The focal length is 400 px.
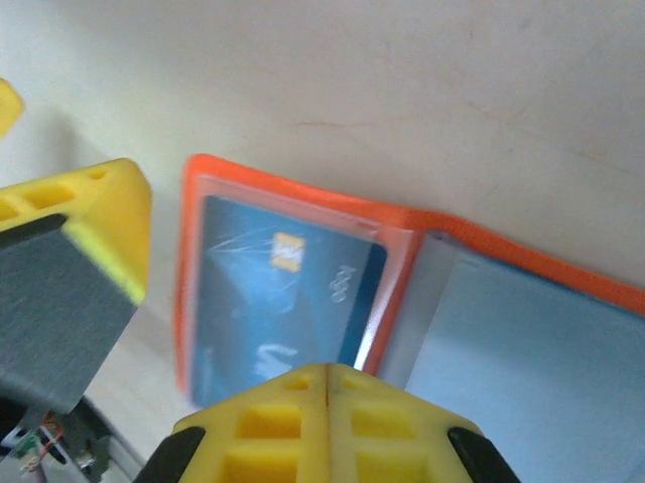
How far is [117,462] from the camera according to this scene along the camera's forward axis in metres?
0.29

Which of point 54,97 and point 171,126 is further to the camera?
point 54,97

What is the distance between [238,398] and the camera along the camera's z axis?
0.07m

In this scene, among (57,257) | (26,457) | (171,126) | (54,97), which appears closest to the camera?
(57,257)

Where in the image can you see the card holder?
(303, 191)

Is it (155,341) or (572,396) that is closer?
(572,396)

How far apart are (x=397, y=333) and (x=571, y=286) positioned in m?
0.05

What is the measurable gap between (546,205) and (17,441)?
14.9cm

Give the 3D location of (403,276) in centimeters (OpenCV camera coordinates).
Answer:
(2.2, 0.9, 10.6)

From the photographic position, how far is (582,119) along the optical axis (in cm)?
8.4

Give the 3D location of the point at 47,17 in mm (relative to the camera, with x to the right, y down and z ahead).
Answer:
(-126, -103, 181)

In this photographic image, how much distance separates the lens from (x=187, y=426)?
2.54 inches

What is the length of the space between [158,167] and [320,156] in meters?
0.08

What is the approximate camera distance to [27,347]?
91 mm

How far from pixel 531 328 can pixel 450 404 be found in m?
0.03

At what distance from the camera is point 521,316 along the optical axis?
95 millimetres

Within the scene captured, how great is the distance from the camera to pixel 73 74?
0.598 ft

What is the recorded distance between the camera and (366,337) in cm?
11.4
